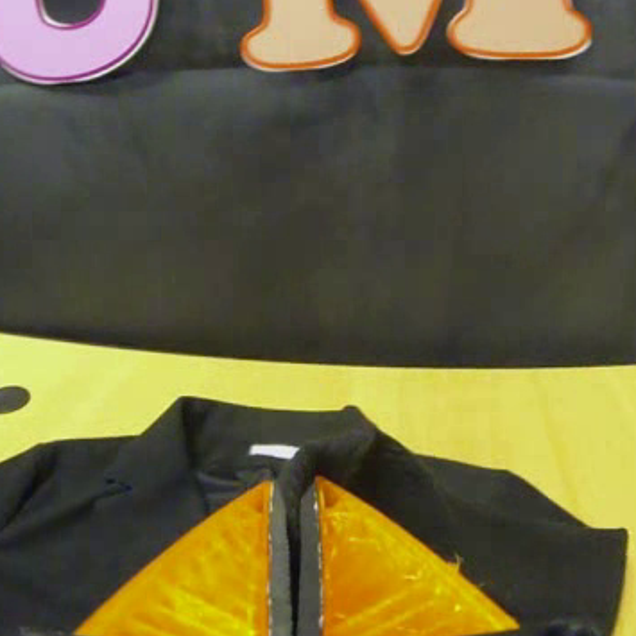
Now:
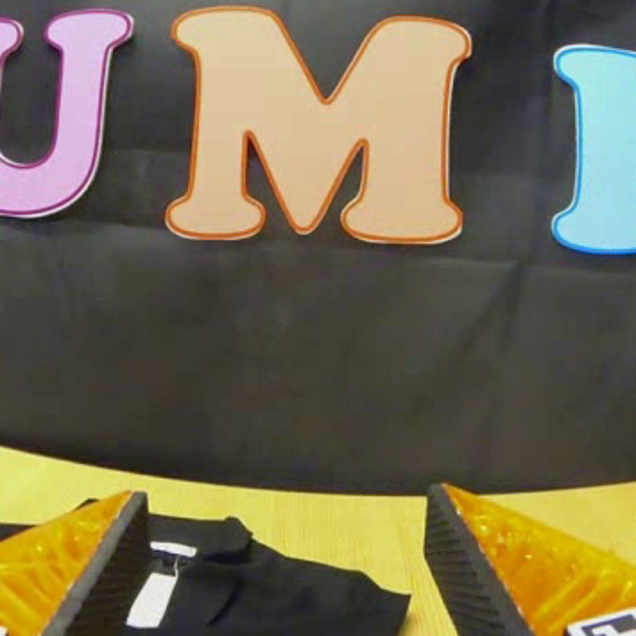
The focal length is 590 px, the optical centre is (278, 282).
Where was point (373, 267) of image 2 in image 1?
[491, 92]
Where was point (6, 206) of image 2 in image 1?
[62, 72]
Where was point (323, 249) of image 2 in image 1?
[430, 73]
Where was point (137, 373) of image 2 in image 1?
[233, 239]
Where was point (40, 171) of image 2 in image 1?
[93, 27]
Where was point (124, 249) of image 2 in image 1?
[199, 98]
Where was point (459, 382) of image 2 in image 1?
[604, 228]
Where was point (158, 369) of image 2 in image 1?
[257, 232]
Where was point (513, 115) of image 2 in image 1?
out of view
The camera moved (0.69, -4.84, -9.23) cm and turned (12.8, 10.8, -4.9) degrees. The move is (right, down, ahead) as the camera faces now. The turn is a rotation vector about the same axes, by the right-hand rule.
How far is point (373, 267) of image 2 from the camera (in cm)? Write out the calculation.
In image 1: (491, 92)
Lens distortion: too large to triangulate
Depth: about 66.7 cm
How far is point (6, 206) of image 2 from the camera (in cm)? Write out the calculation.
In image 1: (62, 72)
Lens distortion: too large to triangulate
Depth: about 67.1 cm
